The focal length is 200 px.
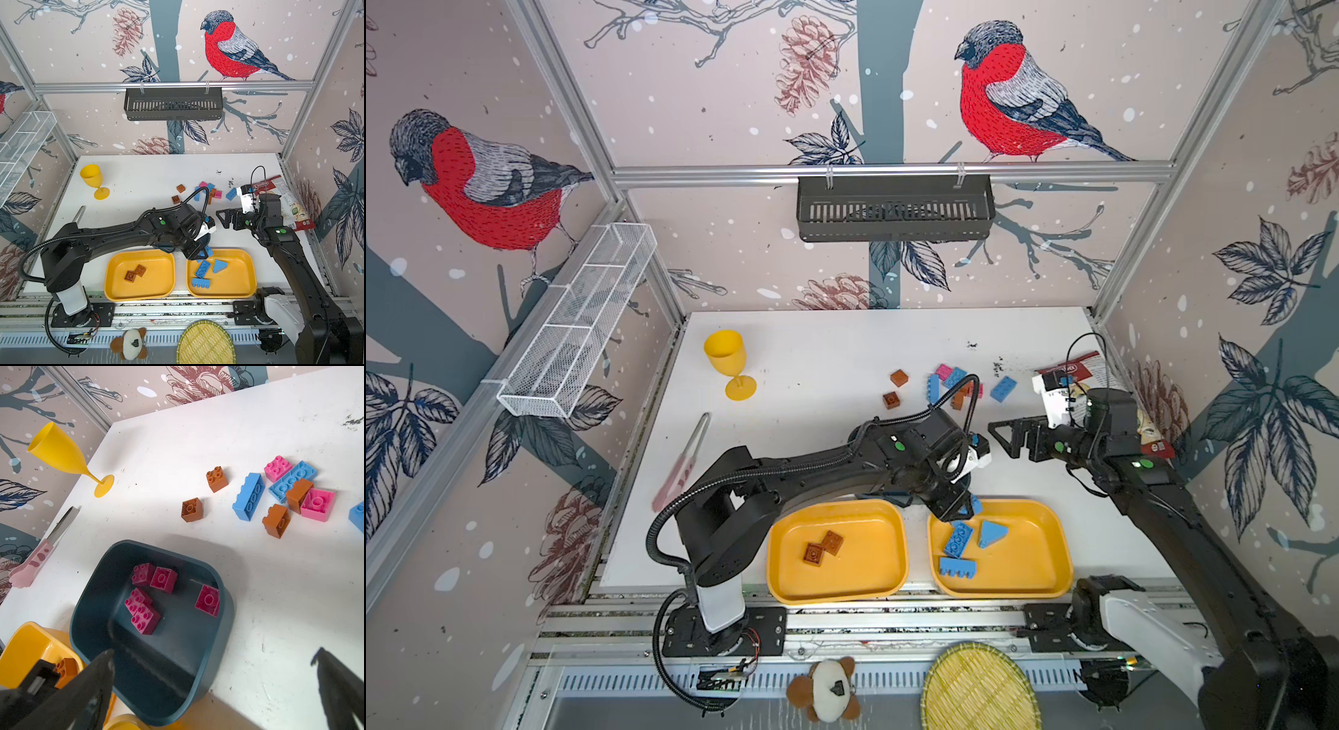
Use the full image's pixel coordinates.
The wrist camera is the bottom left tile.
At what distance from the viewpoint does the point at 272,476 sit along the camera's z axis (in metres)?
0.295

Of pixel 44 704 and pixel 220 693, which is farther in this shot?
pixel 220 693

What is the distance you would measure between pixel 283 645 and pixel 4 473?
2.758 ft

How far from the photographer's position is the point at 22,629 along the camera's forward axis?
423 mm

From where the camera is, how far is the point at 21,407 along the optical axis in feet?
2.258

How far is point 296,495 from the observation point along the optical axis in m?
0.247

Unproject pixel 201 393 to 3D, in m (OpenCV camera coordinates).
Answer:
(0.055, -0.389, 0.538)

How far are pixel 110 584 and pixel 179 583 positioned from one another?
0.417 ft

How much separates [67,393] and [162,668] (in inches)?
34.07

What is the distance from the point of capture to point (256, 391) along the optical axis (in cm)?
42.3

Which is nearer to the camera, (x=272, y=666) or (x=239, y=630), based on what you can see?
(x=272, y=666)

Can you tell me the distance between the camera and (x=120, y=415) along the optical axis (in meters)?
0.773

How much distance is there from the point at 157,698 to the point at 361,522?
0.305 metres

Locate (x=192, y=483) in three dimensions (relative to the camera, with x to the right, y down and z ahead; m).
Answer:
(0.026, -0.124, 0.420)

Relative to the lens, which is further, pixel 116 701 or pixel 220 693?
pixel 116 701

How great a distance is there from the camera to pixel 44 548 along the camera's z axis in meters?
0.623

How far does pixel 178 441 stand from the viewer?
0.515 meters

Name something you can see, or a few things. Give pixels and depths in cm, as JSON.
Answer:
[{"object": "teal tray", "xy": [174, 649], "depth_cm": 29.7}, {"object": "white table", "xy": [335, 603], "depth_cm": 20.4}, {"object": "loose legos", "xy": [291, 494], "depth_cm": 25.3}]
